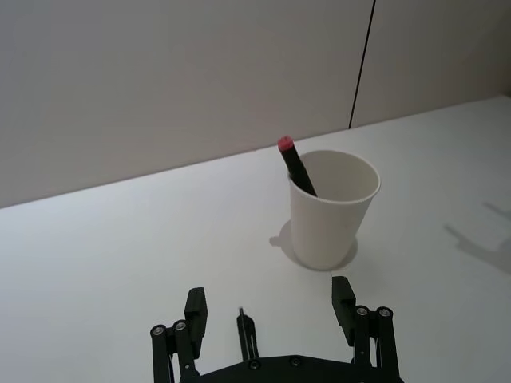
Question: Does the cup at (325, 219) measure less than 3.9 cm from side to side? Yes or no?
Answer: no

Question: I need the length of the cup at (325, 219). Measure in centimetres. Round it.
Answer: around 14 cm

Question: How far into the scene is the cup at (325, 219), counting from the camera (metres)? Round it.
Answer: around 0.32 m

